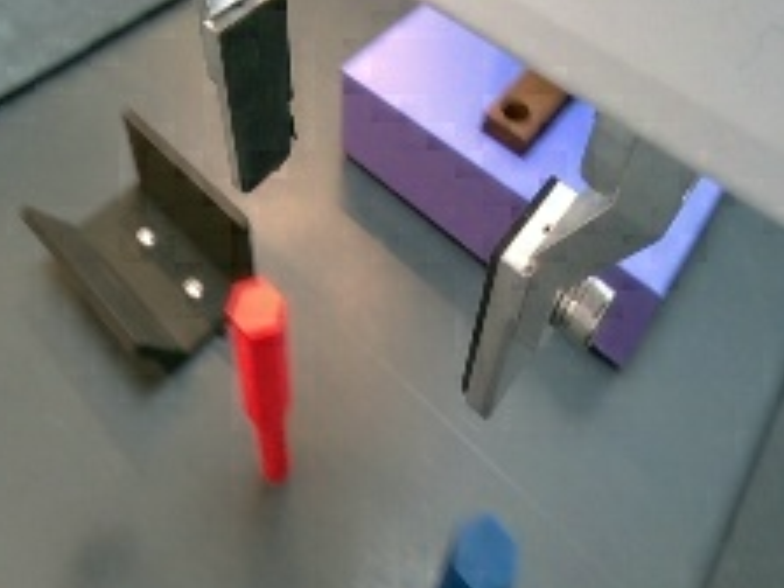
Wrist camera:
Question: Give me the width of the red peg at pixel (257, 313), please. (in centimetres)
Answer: I'd say 2.1 centimetres.

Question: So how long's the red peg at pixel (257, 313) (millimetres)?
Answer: close to 96 millimetres

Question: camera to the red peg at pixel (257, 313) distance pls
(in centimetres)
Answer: About 21.9 centimetres.

